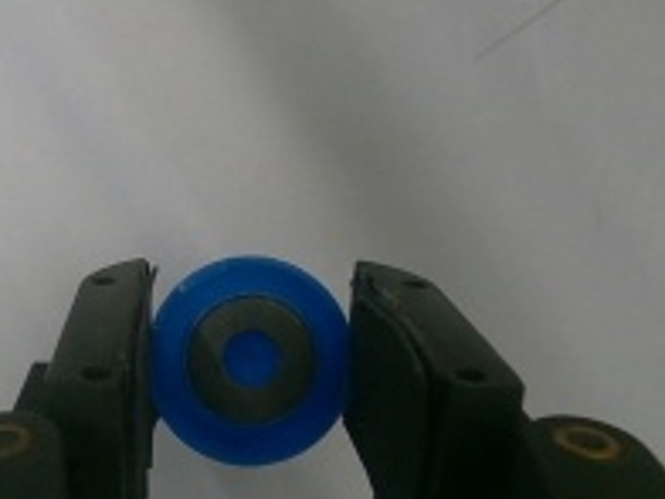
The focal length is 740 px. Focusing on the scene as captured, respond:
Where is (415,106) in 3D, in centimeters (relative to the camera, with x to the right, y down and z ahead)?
(1.6, -2.9, 15.9)

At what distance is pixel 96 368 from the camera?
0.236 feet

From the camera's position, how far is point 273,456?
91 millimetres

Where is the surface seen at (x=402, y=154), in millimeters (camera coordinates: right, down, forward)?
(13, -19, 156)

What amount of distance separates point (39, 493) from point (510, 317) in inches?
4.59

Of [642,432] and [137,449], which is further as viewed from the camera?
[642,432]

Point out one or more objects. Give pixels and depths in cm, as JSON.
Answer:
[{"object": "small blue wheel", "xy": [252, 361], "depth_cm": 8.7}]

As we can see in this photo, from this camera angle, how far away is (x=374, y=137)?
0.509 feet

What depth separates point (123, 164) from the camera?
140mm

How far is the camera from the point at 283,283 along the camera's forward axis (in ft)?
0.291

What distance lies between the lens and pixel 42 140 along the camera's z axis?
0.447 ft

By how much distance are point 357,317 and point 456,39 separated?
90mm

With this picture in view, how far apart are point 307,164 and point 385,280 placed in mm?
57

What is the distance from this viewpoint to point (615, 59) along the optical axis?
0.566ft

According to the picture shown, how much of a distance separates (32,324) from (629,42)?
13.8cm

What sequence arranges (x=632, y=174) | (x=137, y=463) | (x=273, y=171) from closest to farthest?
(x=137, y=463) → (x=273, y=171) → (x=632, y=174)

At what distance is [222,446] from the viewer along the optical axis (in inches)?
3.49

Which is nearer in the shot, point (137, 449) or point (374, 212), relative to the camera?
point (137, 449)
